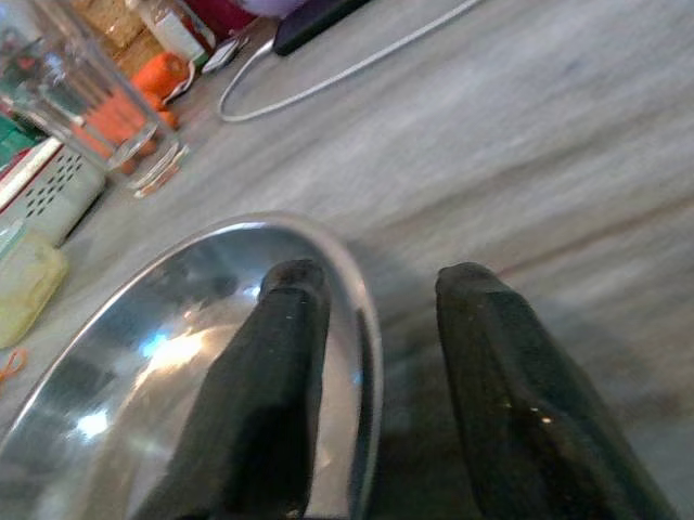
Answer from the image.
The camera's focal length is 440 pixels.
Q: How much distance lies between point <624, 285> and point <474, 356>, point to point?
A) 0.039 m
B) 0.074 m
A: A
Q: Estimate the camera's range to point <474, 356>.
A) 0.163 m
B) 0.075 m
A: B
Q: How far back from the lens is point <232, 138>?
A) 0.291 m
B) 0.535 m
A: A
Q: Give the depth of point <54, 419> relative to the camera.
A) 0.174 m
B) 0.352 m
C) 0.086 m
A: A
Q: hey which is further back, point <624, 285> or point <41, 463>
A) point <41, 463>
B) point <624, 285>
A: A
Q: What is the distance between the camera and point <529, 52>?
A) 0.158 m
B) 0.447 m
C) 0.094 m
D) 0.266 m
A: A
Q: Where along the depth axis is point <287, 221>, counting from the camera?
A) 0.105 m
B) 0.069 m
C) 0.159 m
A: C
